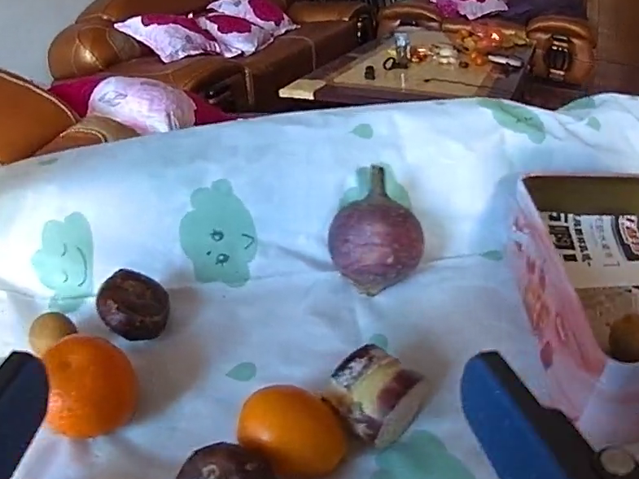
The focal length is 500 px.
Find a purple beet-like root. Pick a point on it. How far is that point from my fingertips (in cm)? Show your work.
Where the fingertips would meet: at (251, 344), depth ≈ 13.1 cm
Purple beet-like root: at (375, 241), depth ≈ 23.8 cm
Forward = object depth - fingertip depth = 23.8 - 13.1 = 10.7 cm
Right of the fingertips ≈ 6.1 cm
Down from the fingertips ≈ -2.2 cm
Straight-line distance = sqrt(forward^2 + right^2 + down^2) = sqrt(10.7^2 + 6.1^2 + (-2.2)^2) = 12.5 cm
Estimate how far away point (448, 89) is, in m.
1.550
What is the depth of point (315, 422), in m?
0.164
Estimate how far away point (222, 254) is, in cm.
29.0
